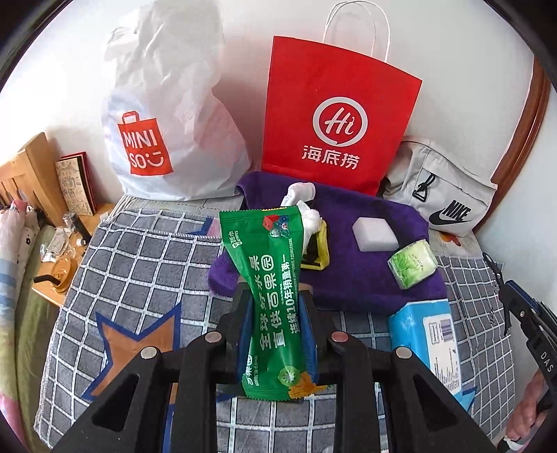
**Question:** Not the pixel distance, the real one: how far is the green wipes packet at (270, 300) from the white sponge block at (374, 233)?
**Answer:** Roughly 26.4cm in a straight line.

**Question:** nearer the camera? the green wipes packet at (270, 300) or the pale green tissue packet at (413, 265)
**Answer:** Closer: the green wipes packet

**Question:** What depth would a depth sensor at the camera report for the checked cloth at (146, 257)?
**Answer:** I'd estimate 27.3cm.

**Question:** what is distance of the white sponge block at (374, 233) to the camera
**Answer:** About 31.3cm.

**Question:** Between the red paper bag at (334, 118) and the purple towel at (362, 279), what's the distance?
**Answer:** Estimated: 24.1cm.

